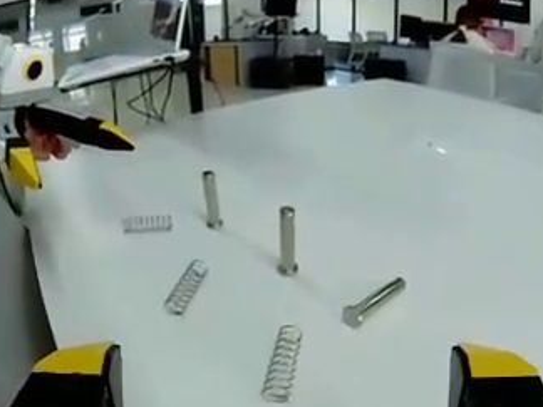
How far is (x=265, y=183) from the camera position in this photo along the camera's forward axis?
1.453 ft

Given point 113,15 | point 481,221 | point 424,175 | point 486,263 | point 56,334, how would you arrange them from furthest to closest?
point 113,15 → point 424,175 → point 481,221 → point 486,263 → point 56,334

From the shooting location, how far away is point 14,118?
31.1 centimetres

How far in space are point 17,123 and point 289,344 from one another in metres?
0.357

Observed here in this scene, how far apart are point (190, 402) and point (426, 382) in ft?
0.458

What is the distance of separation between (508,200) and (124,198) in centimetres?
48.4

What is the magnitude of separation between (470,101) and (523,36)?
2.613m

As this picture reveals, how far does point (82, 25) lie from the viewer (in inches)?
171.29

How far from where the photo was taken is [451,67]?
1.031m

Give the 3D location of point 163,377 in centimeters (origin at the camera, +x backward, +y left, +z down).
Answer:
(-19.3, 6.7, 10.8)

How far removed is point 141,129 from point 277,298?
58.0 cm

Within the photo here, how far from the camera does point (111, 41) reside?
4484mm

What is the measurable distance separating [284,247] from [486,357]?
0.206 meters

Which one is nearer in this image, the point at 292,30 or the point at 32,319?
the point at 32,319

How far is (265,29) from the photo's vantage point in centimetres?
487.2

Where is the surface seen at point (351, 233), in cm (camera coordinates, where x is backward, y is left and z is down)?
(-33.3, -7.6, 2.9)

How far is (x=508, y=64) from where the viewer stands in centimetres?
88.1

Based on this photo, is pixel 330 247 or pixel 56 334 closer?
pixel 56 334

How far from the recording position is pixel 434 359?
0.638 ft

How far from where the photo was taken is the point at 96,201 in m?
0.411

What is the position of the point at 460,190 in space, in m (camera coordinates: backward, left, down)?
(-0.405, -0.239, -0.016)

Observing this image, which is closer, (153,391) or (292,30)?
(153,391)

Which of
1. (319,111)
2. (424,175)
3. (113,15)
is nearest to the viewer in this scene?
(424,175)
